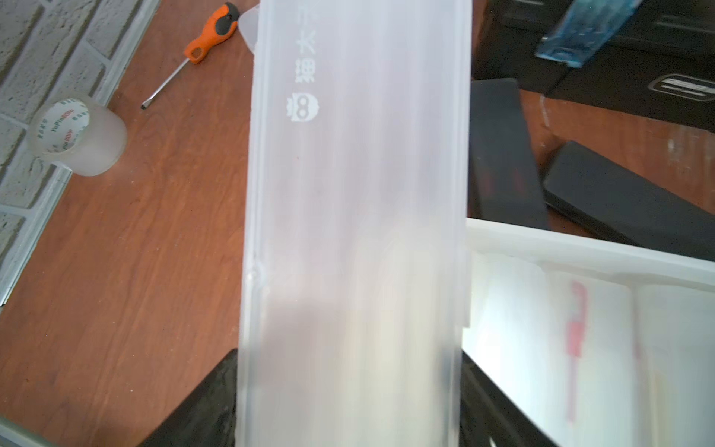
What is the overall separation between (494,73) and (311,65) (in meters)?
0.301

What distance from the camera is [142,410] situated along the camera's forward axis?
0.290m

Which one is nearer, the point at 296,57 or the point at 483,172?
the point at 296,57

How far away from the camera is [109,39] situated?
1.434 feet

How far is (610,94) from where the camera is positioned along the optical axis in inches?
11.44

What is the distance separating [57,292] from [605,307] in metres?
0.631

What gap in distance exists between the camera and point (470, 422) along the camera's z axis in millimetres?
76

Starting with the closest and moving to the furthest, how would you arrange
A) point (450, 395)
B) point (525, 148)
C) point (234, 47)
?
point (450, 395) → point (525, 148) → point (234, 47)

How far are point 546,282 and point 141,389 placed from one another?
46.4 centimetres

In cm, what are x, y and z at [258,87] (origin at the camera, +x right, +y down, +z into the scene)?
(-3.5, -5.1, 10.3)

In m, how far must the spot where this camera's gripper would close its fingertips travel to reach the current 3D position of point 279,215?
0.059

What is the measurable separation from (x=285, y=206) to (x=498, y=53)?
0.308 metres

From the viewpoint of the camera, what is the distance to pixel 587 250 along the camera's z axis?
0.228 metres

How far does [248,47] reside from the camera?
15.53 inches

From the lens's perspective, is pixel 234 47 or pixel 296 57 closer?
pixel 296 57

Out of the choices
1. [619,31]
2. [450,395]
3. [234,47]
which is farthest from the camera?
[234,47]

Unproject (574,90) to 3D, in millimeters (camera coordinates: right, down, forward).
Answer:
(275, -144, 299)

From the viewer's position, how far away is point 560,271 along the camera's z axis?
0.833ft

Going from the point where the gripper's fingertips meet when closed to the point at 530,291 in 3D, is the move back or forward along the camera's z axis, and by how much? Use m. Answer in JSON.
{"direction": "forward", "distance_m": 0.160}

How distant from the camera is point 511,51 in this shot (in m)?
0.268

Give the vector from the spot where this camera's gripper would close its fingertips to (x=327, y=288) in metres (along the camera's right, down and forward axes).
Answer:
(-0.008, -0.025, 0.007)

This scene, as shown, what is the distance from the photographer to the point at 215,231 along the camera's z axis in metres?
0.328

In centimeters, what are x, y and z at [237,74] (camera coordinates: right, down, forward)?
(-16.5, -20.6, 38.3)

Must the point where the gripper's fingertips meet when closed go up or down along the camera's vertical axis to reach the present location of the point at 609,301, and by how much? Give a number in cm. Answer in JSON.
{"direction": "down", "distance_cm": 2.3}

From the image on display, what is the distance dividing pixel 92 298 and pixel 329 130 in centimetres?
40.5

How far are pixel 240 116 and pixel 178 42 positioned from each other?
174mm

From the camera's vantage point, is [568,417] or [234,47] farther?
[234,47]
